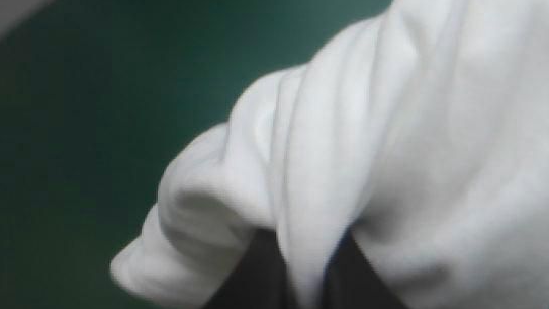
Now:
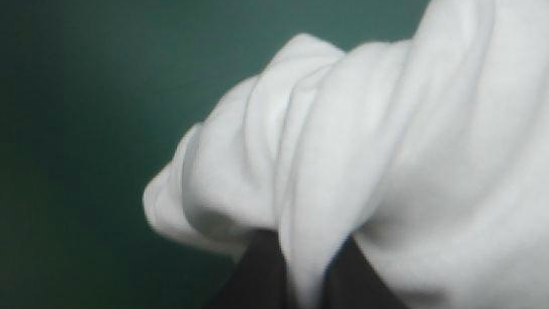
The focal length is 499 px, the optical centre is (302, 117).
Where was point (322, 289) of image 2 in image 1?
on the gripper
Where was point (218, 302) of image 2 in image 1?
on the gripper
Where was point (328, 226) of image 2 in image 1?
moved
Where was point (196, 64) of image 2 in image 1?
hidden
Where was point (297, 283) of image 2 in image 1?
moved
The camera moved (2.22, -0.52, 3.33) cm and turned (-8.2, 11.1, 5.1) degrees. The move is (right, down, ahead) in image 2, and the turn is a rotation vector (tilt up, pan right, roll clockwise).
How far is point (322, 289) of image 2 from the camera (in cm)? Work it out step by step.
Same point in image 1: it moves with the camera, so can't triangulate
Estimated depth ≈ 9.2 cm
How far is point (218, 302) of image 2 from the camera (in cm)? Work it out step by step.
Same point in image 1: it moves with the camera, so can't triangulate
Estimated depth ≈ 7.9 cm
